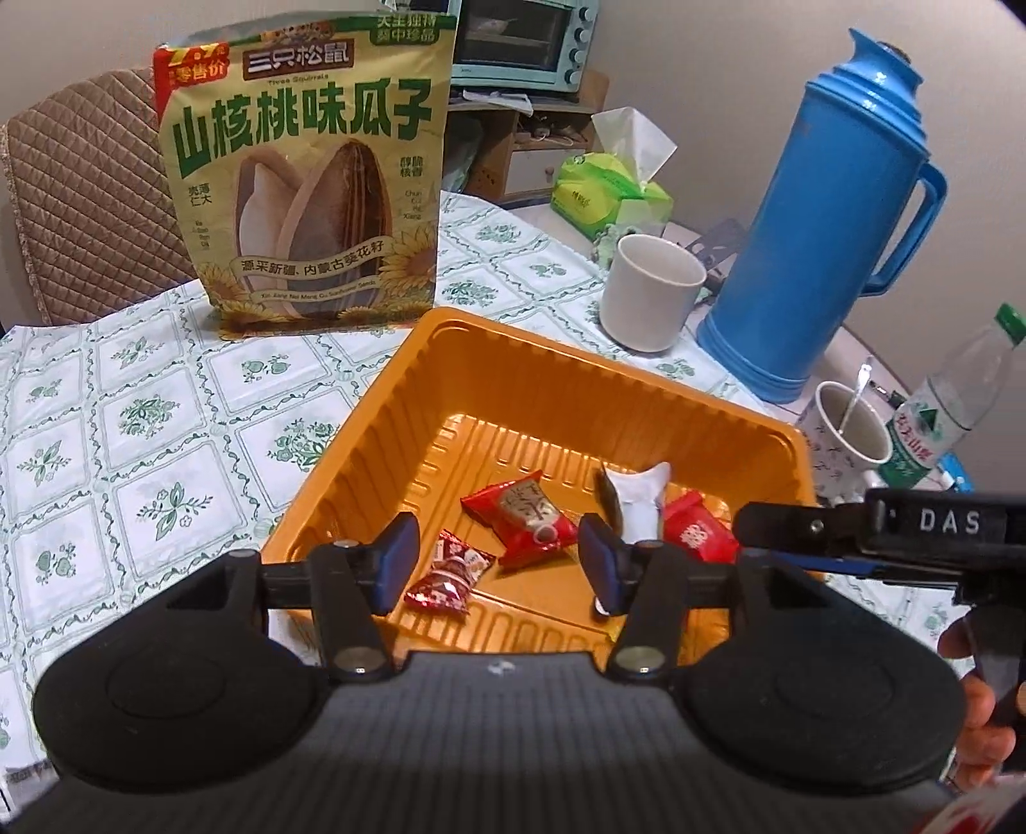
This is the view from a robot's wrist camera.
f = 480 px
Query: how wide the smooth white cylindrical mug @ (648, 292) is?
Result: 7.9 cm
